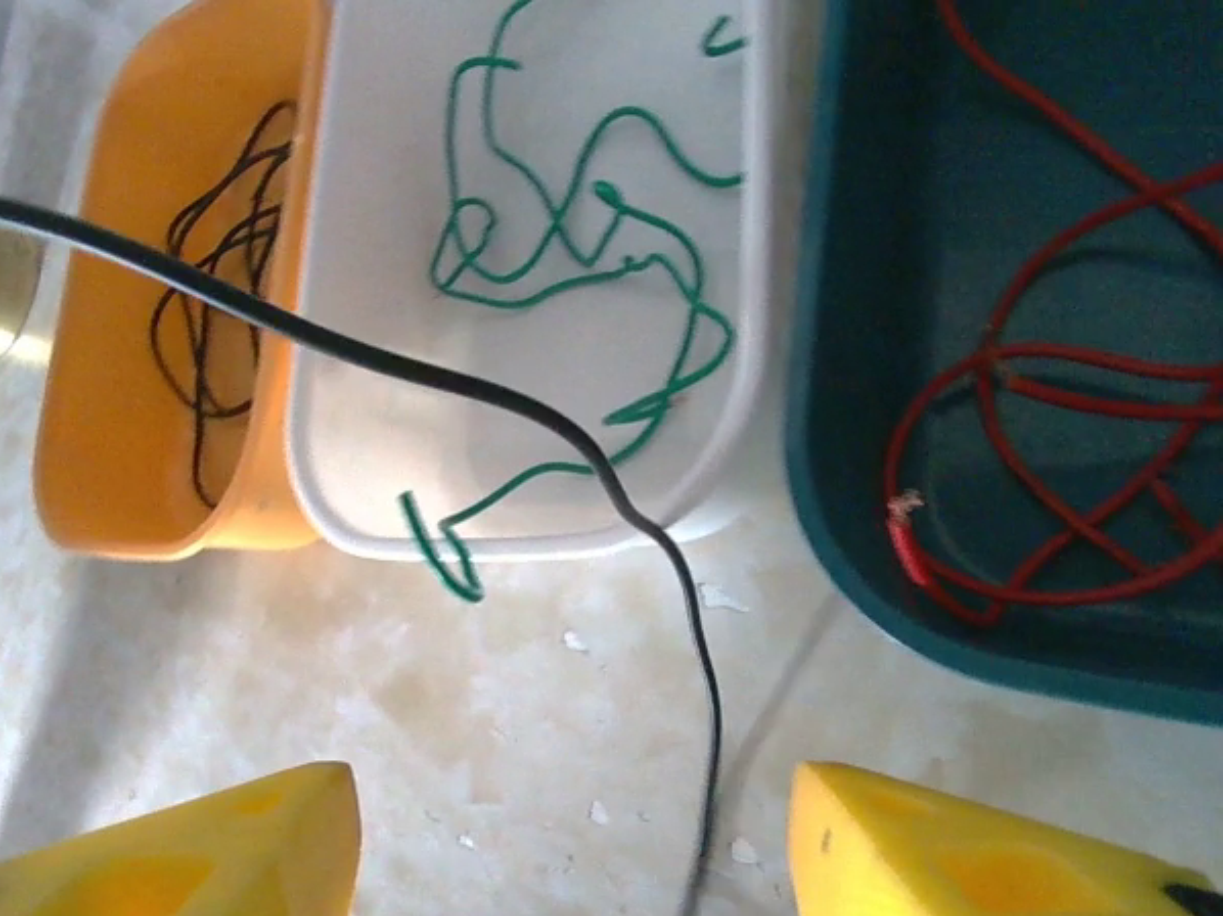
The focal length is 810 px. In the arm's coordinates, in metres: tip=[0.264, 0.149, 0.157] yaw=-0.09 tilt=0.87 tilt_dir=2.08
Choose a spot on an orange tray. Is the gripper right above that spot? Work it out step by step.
Orange tray: pixel (119, 205)
Where the gripper would land: (876, 738)
Error right in the image ~ -0.313 m
Error up in the image ~ 0.240 m
Image right, in the arm's axes = (cos(yaw), sin(yaw)) = (cos(-0.09), sin(-0.09)) = (0.996, -0.090)
Image up, in the arm's axes = (-sin(yaw), cos(yaw)) = (0.090, 0.996)
Move = error right * image right + error up * image up = -0.313 * (0.996, -0.090) + 0.240 * (0.090, 0.996) = (-0.290, 0.267) m
Goal = tip + move = (0.264, 0.149) + (-0.290, 0.267) = (-0.026, 0.416) m
Length of the move = sqrt((-0.290)**2 + 0.267**2) = 0.394 m
Lined up (within 0.02 m)? 0.394 >= 0.02, so no
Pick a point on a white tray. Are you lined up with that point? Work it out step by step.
White tray: pixel (385, 409)
Where the gripper would land: (876, 738)
Error right in the image ~ -0.153 m
Error up in the image ~ 0.112 m
Image right, in the arm's axes = (cos(yaw), sin(yaw)) = (cos(-0.09), sin(-0.09)) = (0.996, -0.090)
Image up, in the arm's axes = (-sin(yaw), cos(yaw)) = (0.090, 0.996)
Move = error right * image right + error up * image up = -0.153 * (0.996, -0.090) + 0.112 * (0.090, 0.996) = (-0.142, 0.125) m
Goal = tip + move = (0.264, 0.149) + (-0.142, 0.125) = (0.122, 0.274) m
Length of the move = sqrt((-0.142)**2 + 0.125**2) = 0.189 m
Lined up (within 0.02 m)? 0.189 >= 0.02, so no
